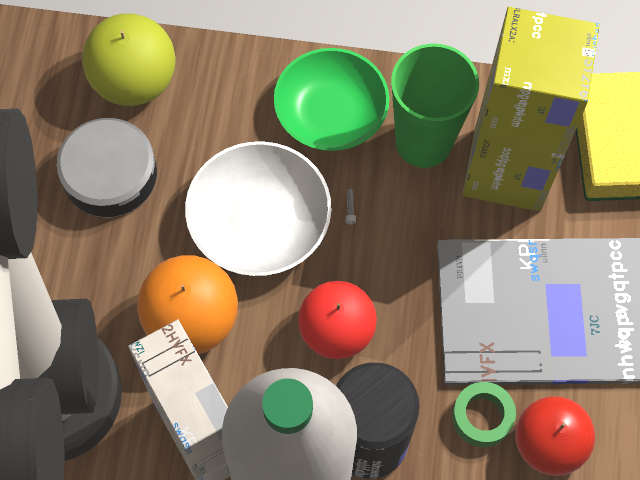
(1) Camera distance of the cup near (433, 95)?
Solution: The distance between the lens and the cup near (433, 95) is 113.9 centimeters.
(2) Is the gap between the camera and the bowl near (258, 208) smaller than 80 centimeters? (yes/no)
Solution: No.
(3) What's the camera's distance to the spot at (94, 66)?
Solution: The z-distance from the camera to the spot at (94, 66) is 112.4 centimeters.
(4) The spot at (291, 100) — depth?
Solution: Looking through the camera, the spot at (291, 100) is about 117.3 centimeters away.
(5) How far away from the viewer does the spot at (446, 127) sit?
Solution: From the lens, the spot at (446, 127) is about 106.7 centimeters away.
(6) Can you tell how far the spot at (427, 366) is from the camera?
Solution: As far as I can tell, the spot at (427, 366) is 109.0 centimeters from the camera.
